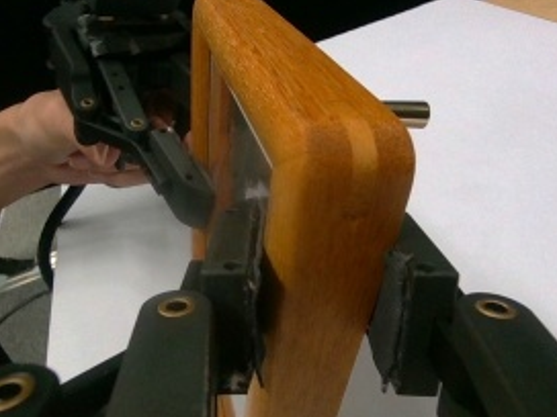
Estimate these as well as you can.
Using depth, how far is pixel (496,266) from pixel (99,293) in centimetres? Reply in plain English.
Looks like 24.5 centimetres.
please estimate depth for pixel (76,297)
Give it in centimetres. Reply in plain English.
Estimated at 29.6 centimetres.
How far into the scene is pixel (74,244), counting from the camera in centimetres? Reply in plain English.
About 34.3 centimetres from the camera.
Which is more close to camera, pixel (496,266) or pixel (517,323)? Reply in plain English.
It's pixel (517,323).
what depth is pixel (422,336) at
Give it in centimetres. Reply in plain English.
The depth is 7.4 centimetres.
Which is nearest the camera out of pixel (99,293) and pixel (486,281)? Reply in plain English.
Pixel (486,281) sits closer.
